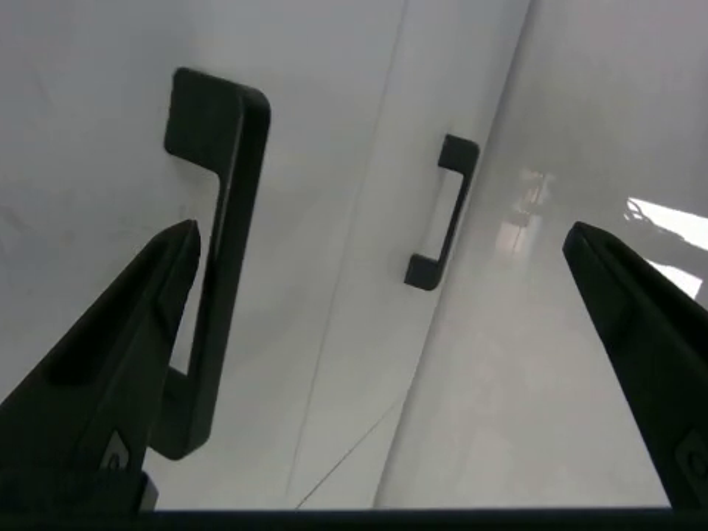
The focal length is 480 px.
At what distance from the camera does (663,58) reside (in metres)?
0.385

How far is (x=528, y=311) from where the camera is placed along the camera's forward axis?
467mm

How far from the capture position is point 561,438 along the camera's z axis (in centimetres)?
46.5

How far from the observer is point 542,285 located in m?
0.458

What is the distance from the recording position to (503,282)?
1.558 ft

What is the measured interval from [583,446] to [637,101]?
0.318 metres

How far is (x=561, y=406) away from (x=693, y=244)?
0.187 metres

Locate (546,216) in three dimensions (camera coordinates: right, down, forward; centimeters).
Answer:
(18.1, -4.6, 44.8)

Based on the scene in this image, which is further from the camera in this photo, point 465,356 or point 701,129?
point 465,356

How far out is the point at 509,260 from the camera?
18.46 inches

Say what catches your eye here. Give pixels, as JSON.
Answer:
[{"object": "drawer handle", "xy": [220, 221]}]

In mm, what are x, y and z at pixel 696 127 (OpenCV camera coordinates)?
(274, -110, 380)

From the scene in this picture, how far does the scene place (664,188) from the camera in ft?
1.300

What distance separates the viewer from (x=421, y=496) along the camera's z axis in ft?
1.823

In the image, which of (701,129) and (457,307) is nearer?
(701,129)

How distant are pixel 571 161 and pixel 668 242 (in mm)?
106

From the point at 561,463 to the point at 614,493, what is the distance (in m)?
0.051
